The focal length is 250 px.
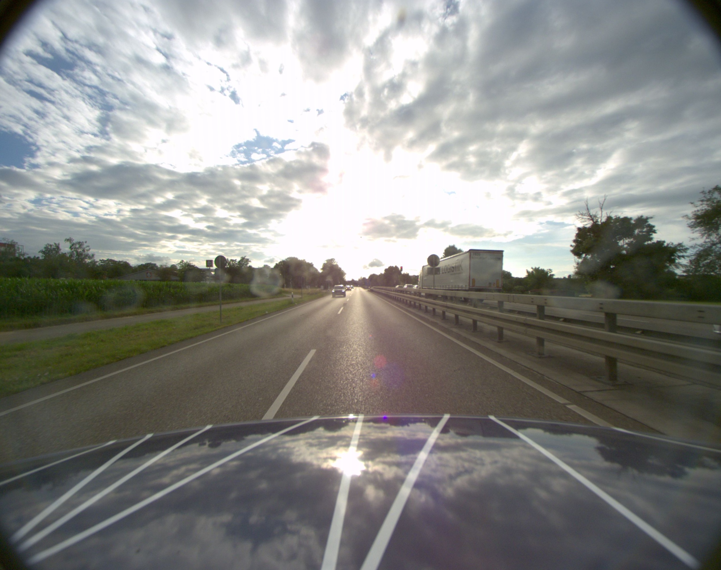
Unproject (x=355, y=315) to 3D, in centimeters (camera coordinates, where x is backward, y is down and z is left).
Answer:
(-1386, 149, 32)

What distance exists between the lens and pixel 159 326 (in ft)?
38.9

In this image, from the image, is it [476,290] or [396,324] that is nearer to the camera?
[396,324]

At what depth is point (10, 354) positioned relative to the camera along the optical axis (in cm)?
701

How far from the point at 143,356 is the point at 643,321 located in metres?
9.75

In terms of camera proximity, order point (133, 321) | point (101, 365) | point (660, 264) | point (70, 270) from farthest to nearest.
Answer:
point (70, 270) → point (660, 264) → point (133, 321) → point (101, 365)

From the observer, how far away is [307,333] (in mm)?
9017

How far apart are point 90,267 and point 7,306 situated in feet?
306

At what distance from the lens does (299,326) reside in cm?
1055

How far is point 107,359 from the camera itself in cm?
635

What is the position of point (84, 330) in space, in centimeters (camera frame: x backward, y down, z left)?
(-1102, 185, 1207)

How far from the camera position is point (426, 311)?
12.9m

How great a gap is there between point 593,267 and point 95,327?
31.1 meters

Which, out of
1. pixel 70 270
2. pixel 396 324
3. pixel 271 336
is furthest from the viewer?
pixel 70 270

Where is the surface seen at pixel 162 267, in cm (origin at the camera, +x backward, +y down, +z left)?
(-7740, -616, 6088)

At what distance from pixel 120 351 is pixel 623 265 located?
26.8 m

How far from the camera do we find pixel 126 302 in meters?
15.8

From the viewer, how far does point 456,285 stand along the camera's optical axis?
2104 cm

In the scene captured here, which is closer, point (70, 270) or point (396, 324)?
point (396, 324)

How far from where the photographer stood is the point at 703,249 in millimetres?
14345

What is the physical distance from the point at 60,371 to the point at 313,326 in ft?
22.0

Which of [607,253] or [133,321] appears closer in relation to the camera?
[133,321]

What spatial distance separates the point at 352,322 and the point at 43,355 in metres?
9.43
